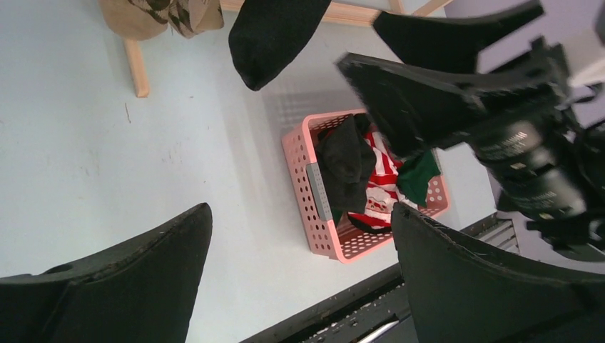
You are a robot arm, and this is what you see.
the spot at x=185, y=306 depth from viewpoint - 12 centimetres
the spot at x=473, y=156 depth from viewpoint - 83 centimetres
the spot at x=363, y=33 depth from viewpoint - 65 centimetres
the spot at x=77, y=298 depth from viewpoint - 6 centimetres
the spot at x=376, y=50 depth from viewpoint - 67 centimetres
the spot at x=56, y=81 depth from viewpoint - 34 centimetres
